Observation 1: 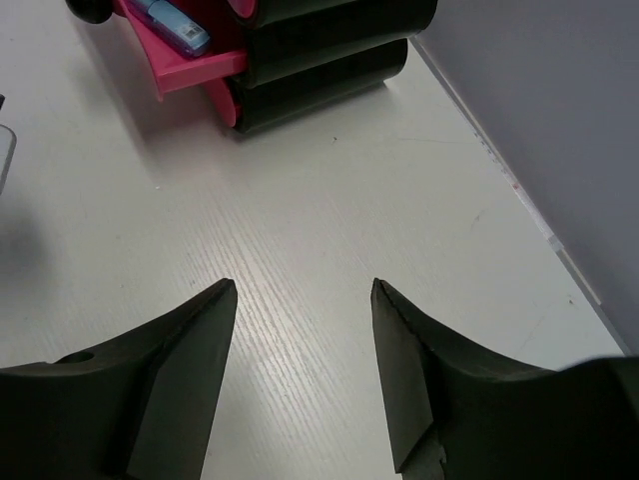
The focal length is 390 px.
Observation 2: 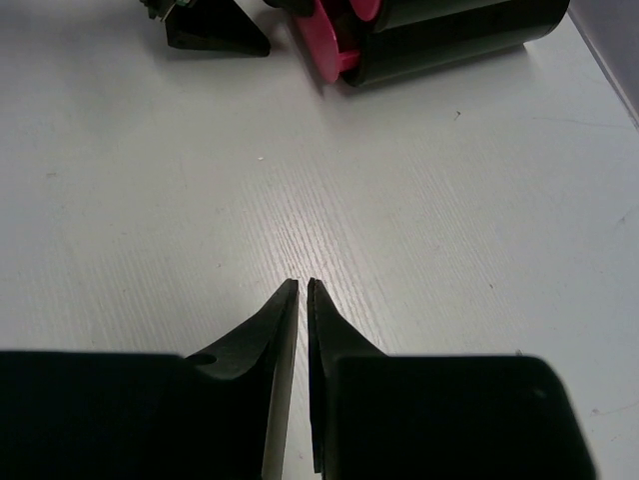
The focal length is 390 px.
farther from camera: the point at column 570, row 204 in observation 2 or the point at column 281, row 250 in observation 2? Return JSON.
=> {"value": "point at column 570, row 204 in observation 2"}
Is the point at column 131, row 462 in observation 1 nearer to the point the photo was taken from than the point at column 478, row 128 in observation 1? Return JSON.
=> {"value": true}
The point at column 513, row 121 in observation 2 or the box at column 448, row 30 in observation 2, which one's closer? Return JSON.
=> {"value": "box at column 448, row 30 in observation 2"}
